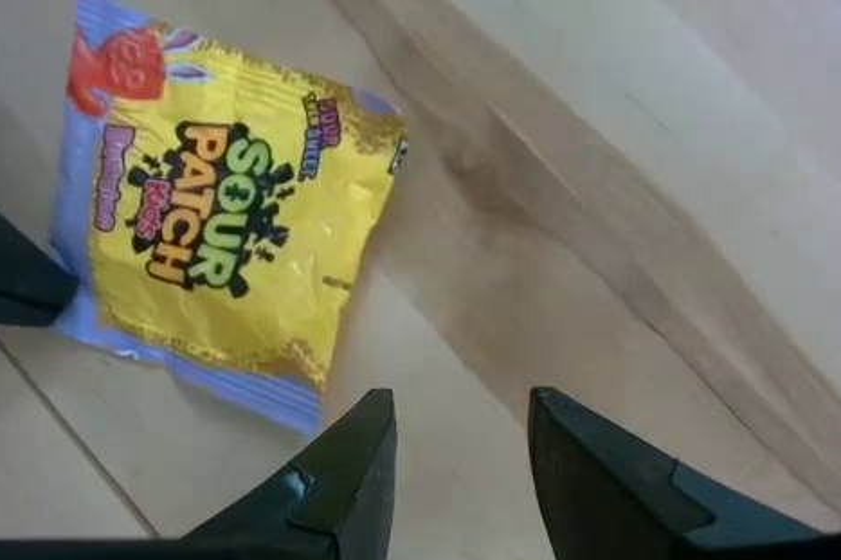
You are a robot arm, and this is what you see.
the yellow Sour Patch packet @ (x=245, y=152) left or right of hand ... Left
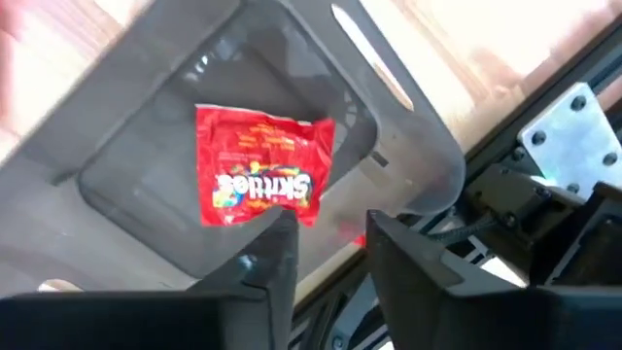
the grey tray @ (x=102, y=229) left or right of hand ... Left
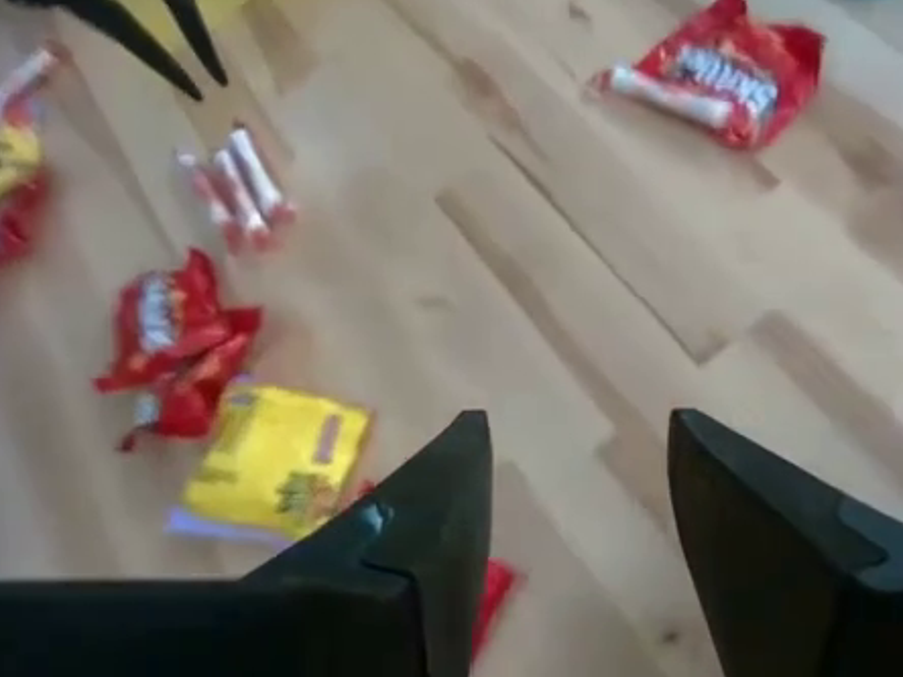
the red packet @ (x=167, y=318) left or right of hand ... Left
